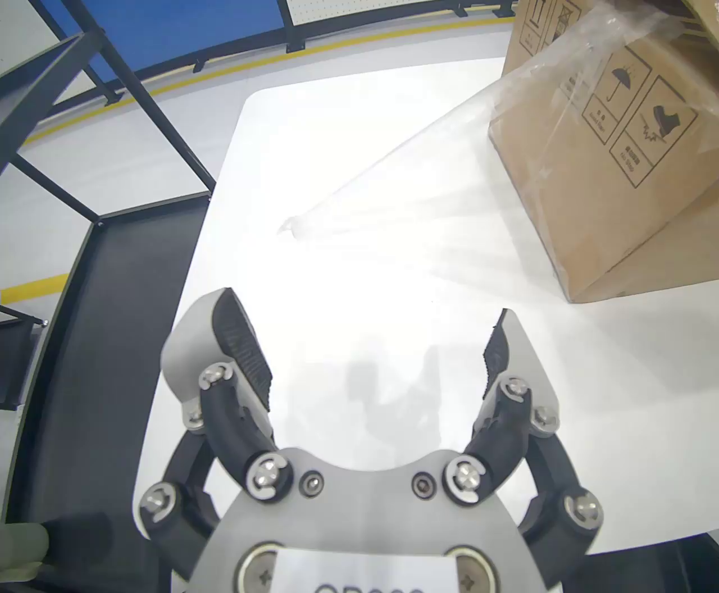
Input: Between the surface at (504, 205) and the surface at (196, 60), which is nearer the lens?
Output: The surface at (504, 205) is closest.
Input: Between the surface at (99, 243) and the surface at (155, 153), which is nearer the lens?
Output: The surface at (99, 243) is closest.
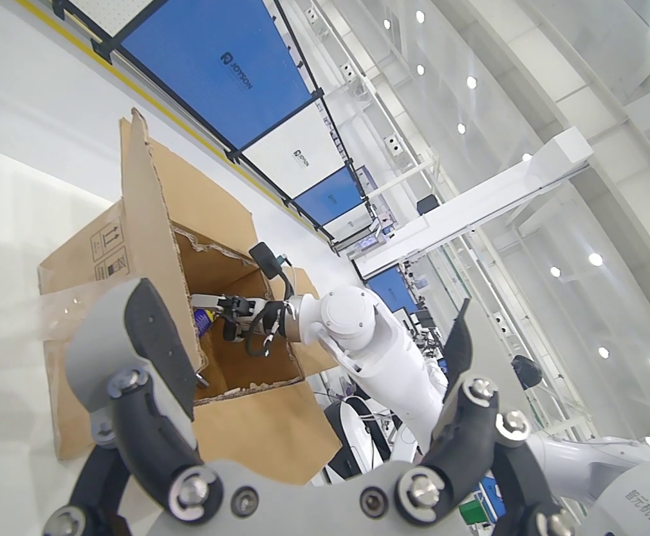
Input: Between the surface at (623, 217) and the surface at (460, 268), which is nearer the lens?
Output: The surface at (623, 217) is closest.
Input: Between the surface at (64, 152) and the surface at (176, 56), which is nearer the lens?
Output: The surface at (64, 152) is closest.
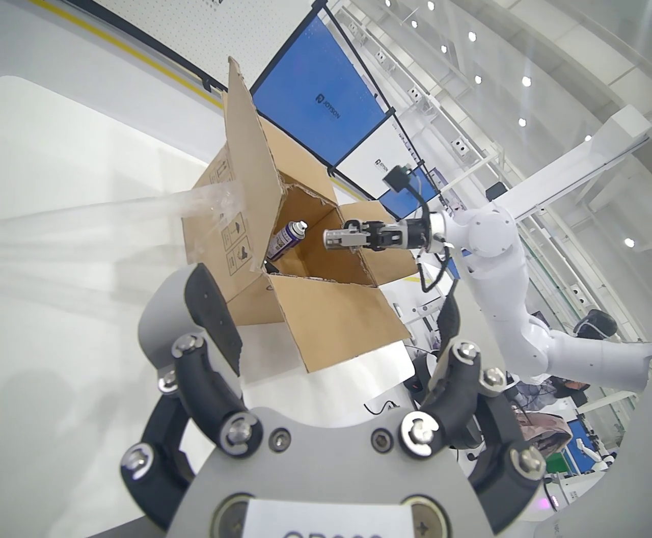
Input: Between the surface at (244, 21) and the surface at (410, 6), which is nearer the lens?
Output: The surface at (244, 21) is closest.
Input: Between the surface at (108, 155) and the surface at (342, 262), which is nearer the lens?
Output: The surface at (108, 155) is closest.
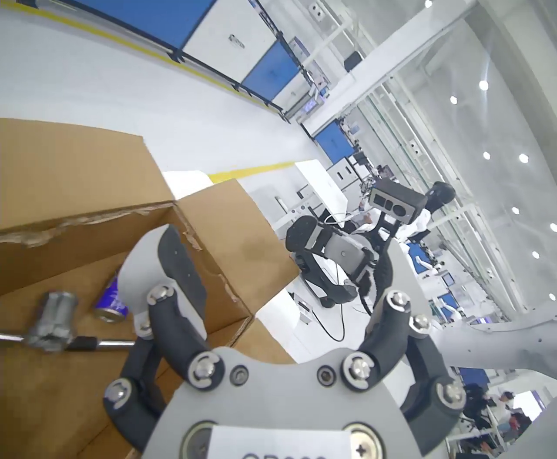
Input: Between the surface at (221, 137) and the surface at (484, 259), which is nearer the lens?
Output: The surface at (221, 137) is closest.
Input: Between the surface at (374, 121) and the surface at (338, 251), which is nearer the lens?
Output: The surface at (338, 251) is closest.
